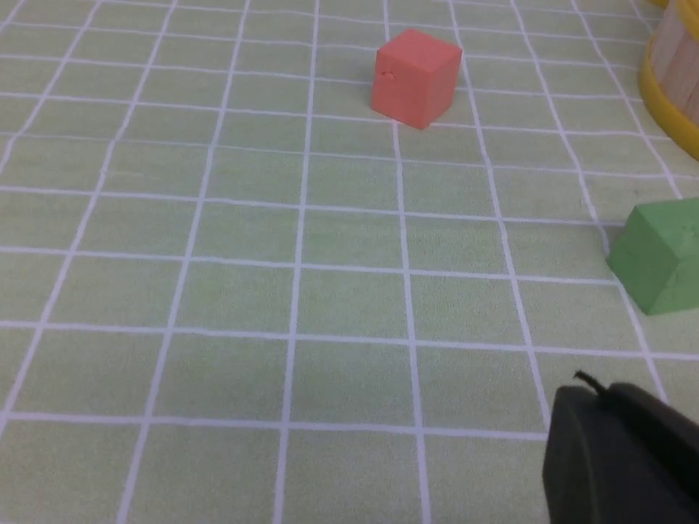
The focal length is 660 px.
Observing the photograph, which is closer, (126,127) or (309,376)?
(309,376)

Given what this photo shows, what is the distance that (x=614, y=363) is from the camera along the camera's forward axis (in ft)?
0.866

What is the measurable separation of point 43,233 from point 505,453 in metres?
0.211

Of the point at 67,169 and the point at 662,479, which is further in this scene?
the point at 67,169

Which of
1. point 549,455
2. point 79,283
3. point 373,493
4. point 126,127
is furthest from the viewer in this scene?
point 126,127

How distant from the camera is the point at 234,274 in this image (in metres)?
0.279

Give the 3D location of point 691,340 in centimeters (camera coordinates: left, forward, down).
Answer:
(-14.2, 27.6, 3.3)

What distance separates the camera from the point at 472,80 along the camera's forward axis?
0.412m

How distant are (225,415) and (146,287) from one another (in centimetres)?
7.1

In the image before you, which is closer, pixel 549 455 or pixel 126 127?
pixel 549 455

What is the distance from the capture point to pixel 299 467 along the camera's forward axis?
0.719ft

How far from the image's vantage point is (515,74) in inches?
16.64

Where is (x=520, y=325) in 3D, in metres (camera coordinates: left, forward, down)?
(-0.071, 0.273, 0.026)

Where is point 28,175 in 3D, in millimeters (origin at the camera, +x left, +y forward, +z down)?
(152, 312, -41)

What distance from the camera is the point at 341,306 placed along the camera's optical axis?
272mm

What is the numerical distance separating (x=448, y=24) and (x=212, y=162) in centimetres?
22.5

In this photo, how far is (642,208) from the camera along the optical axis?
0.282 m

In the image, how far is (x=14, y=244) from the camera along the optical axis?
280 millimetres

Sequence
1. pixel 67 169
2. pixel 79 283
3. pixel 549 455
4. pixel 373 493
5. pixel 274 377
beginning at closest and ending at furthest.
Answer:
pixel 549 455 < pixel 373 493 < pixel 274 377 < pixel 79 283 < pixel 67 169

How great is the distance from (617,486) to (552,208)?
25.8 centimetres

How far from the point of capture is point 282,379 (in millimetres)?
244

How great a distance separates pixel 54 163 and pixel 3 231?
5.0cm

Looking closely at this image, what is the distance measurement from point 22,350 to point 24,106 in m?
0.170
